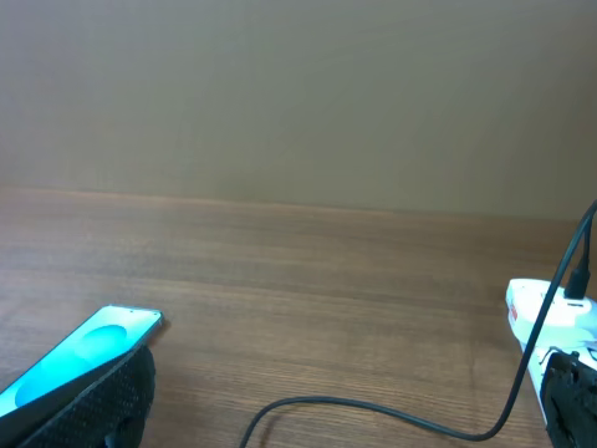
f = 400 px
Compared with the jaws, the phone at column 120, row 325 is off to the left.
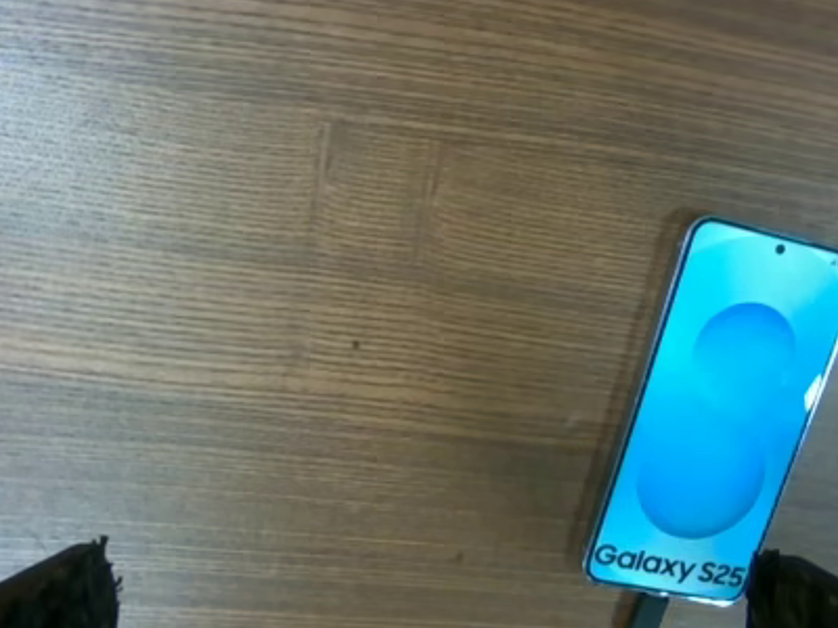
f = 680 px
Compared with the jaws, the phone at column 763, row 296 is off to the right.
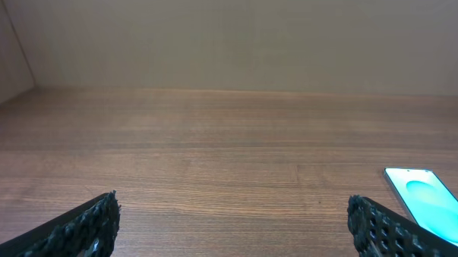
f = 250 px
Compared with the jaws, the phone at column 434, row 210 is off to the right.
